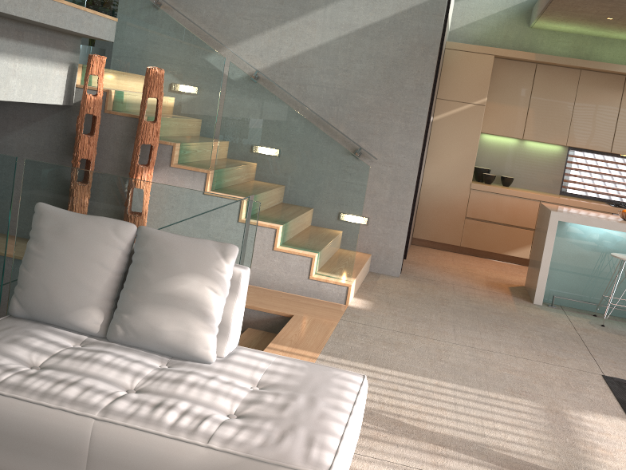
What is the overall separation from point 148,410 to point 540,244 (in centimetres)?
533

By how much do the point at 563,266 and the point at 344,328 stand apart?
2841 mm

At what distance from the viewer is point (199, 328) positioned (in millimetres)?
2895

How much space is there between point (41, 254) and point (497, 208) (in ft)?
21.7

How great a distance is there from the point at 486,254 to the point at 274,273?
3.98 meters

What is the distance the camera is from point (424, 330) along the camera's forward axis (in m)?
5.30

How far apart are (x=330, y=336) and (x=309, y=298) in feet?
2.88

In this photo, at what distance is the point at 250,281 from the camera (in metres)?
5.77

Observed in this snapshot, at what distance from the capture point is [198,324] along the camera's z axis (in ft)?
9.49

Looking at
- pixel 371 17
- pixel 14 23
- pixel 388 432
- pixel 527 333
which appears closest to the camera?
pixel 388 432

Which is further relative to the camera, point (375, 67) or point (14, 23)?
point (375, 67)

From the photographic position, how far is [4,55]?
4835 mm

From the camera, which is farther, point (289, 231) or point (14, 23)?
point (289, 231)

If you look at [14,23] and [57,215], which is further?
[14,23]

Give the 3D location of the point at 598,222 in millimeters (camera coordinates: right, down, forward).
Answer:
(2638, -121, 6538)

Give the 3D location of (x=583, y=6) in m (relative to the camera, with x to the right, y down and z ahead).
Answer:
(2.77, -2.33, 7.07)

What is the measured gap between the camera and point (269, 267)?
18.8ft

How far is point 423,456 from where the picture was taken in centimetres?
331

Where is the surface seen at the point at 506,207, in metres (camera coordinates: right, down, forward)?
(2.38, -0.35, 8.66)

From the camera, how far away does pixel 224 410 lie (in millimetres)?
2549

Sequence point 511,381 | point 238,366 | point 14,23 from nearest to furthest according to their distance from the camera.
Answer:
point 238,366
point 511,381
point 14,23

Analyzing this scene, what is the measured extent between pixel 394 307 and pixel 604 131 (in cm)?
437

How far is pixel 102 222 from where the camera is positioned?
10.0 ft
